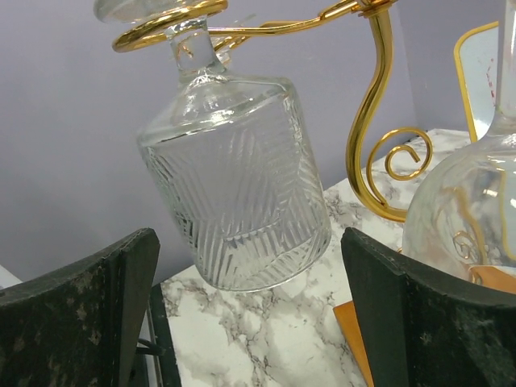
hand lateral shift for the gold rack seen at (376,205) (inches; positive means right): 3.2
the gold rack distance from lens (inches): 8.0
